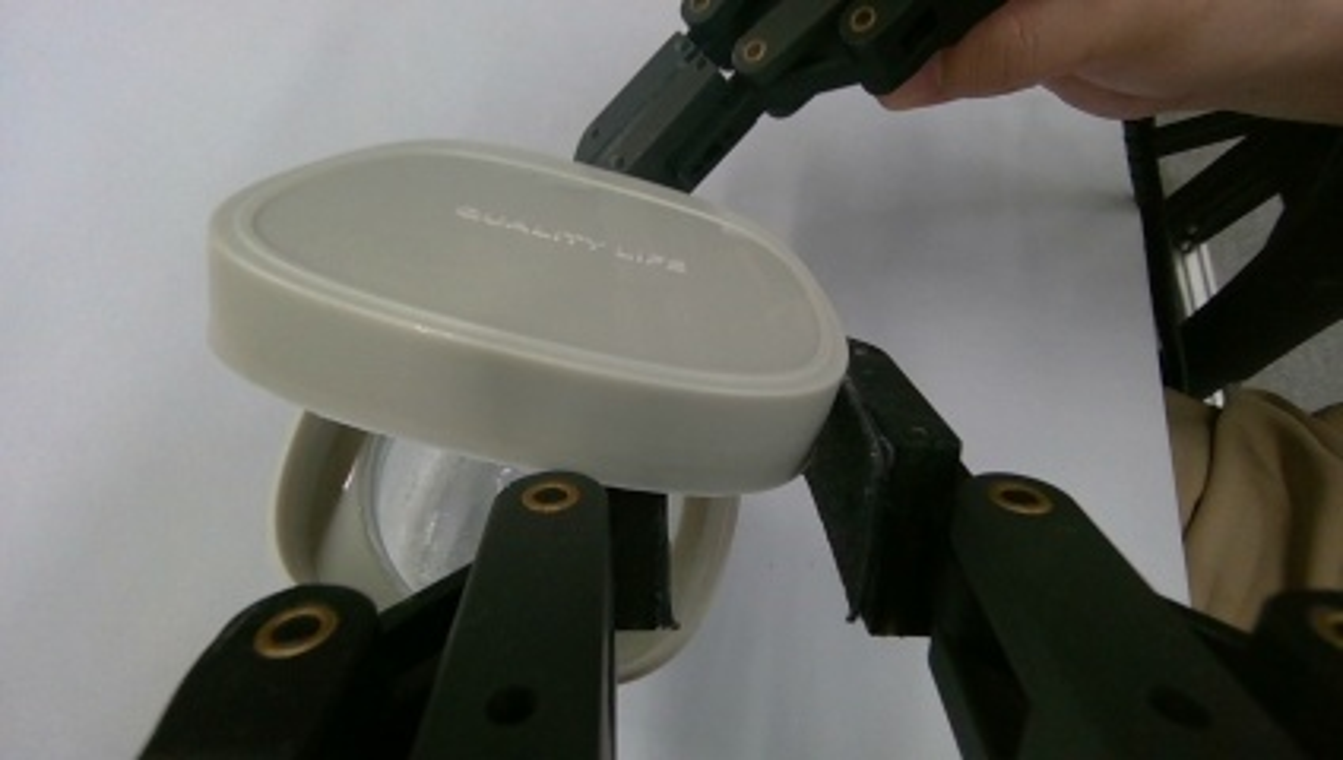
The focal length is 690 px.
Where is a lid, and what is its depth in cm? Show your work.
Location: (593, 362)
Edges: (212, 240), (837, 379)
Size in pixels = sqrt((837 - 212)^2 + (379 - 240)^2) = 640 px
Physical size ≈ 7.6 cm
Depth = focal length * physical size / size in pixels = 690 * 7.6 / 640 = 8.2 cm
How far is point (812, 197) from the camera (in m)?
0.283
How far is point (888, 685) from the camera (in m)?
0.212
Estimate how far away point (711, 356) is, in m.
0.089
